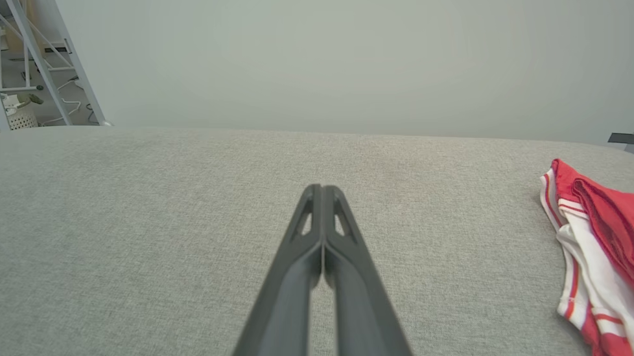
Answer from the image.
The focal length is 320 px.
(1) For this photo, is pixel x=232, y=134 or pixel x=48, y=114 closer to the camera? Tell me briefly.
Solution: Should be pixel x=232, y=134.
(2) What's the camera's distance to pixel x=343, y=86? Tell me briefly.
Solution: 62.4 centimeters.
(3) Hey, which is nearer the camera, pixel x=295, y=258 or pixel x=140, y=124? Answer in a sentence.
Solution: The closer one is pixel x=295, y=258.
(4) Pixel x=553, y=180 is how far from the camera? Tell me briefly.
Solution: About 29.3 centimeters from the camera.
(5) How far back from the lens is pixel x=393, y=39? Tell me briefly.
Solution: 55.4 centimeters or so.
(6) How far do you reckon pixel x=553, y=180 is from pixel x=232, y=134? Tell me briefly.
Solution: approx 38.5 centimeters
